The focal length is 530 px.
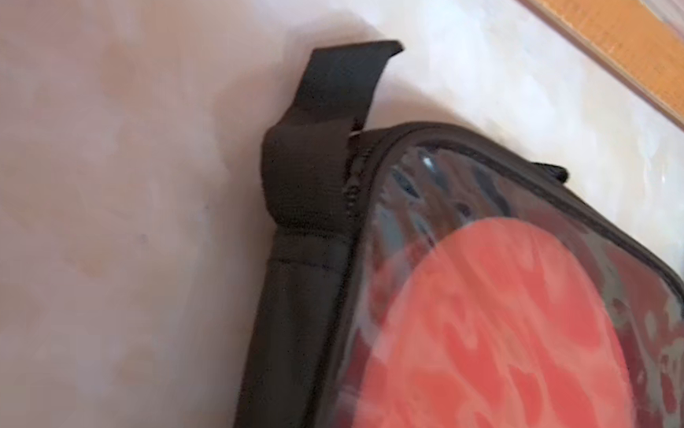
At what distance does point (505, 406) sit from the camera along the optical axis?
0.154 m

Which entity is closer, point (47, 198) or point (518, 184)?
point (47, 198)

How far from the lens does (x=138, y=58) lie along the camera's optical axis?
0.128 meters

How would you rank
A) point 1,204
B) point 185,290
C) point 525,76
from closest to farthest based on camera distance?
point 1,204, point 185,290, point 525,76

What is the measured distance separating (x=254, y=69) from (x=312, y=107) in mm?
18

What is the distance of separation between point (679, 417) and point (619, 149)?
0.372 ft

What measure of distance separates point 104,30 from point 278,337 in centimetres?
7.7

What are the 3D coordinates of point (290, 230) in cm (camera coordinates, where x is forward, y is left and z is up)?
(13.0, 1.3, -0.4)

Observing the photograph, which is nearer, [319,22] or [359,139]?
[359,139]

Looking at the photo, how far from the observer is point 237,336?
13.1 cm

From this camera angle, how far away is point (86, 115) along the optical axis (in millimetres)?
118

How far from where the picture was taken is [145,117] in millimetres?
126

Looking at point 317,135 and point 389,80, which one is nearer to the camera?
point 317,135

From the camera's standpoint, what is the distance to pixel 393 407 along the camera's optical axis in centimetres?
13.0

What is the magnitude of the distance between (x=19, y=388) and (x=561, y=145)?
213 millimetres

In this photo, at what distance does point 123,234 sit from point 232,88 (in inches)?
1.84

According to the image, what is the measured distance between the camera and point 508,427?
15.3 cm

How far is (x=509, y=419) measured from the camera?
0.154 m

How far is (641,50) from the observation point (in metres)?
0.245

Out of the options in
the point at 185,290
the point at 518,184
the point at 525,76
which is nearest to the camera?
the point at 185,290

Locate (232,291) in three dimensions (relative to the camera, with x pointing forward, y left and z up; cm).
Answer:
(13.2, 2.8, -1.9)

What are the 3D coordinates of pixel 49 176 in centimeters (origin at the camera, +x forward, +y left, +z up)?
(11.1, 6.3, 0.7)

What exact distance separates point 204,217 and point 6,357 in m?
0.052
